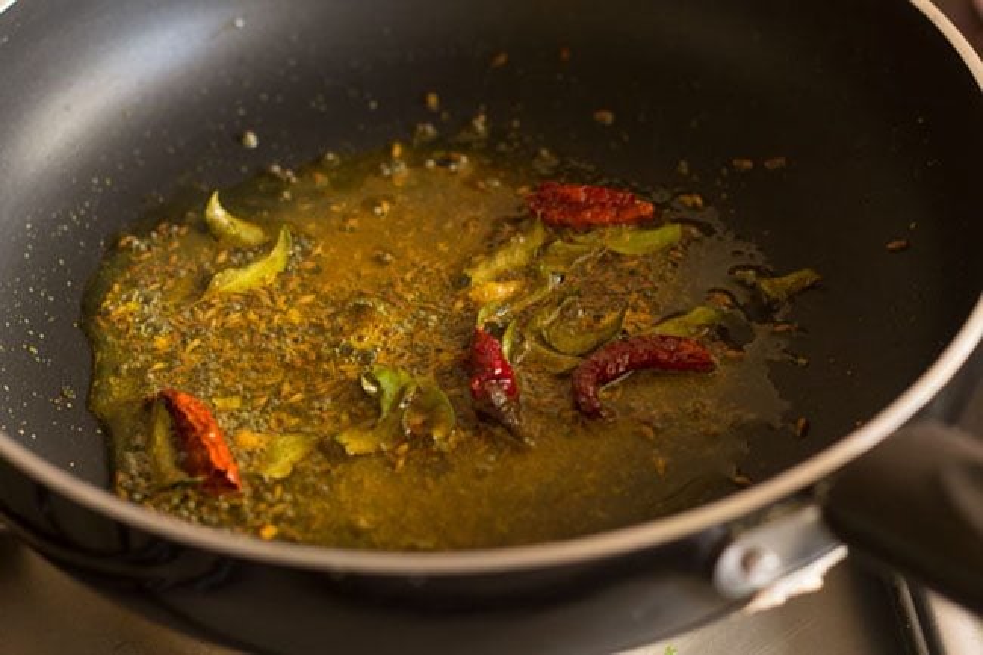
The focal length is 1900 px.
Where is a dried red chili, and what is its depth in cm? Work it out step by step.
Position in the image: (634, 360)
Endpoints: (573, 384), (699, 344)
Apparent size = √((699 - 573)² + (384 - 344)²) = 132 px
Actual size ≈ 3.5 cm
Distance from the camera = focal length × actual size / apparent size = 1900 × 3.5 / 132 = 50.4 cm
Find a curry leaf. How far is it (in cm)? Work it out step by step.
Position in the image: (254, 270)
Endpoints: (206, 292), (292, 245)
Apparent size = √((292 - 206)² + (292 - 245)²) = 98 px
Actual size ≈ 2.7 cm
Distance from the camera = focal length × actual size / apparent size = 1900 × 2.7 / 98 = 52.3 cm
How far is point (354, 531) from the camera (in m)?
0.47
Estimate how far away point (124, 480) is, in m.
0.48
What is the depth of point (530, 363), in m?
0.51
